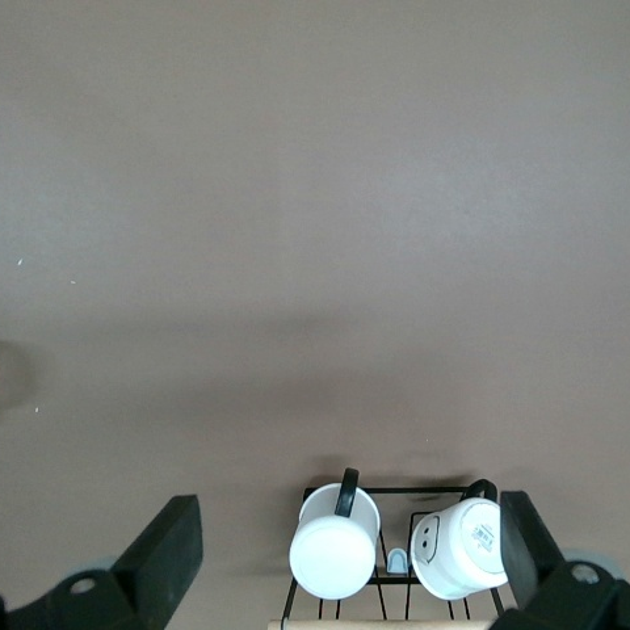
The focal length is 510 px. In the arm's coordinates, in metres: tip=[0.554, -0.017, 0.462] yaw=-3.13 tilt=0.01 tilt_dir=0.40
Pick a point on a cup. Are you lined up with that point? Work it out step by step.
Cup: pixel (334, 544)
Spot straight below the gripper: (375, 320)
Error right in the picture ≈ -0.042 m
Error up in the picture ≈ -0.205 m
Picture right, in the arm's axes = (cos(yaw), sin(yaw)) = (cos(-3.13), sin(-3.13)) = (-1.000, -0.012)
Picture up, in the arm's axes = (-sin(yaw), cos(yaw)) = (0.012, -1.000)
Move = error right × picture right + error up × picture up = -0.042 × (-1.000, -0.012) + (-0.205) × (0.012, -1.000) = (0.040, 0.206) m
Goal = tip + move = (0.554, -0.017) + (0.040, 0.206) = (0.594, 0.189) m
Length of the move = √(0.040² + 0.206²) = 0.210 m
Lined up (within 0.02 m)? 0.210 ≥ 0.02, so no
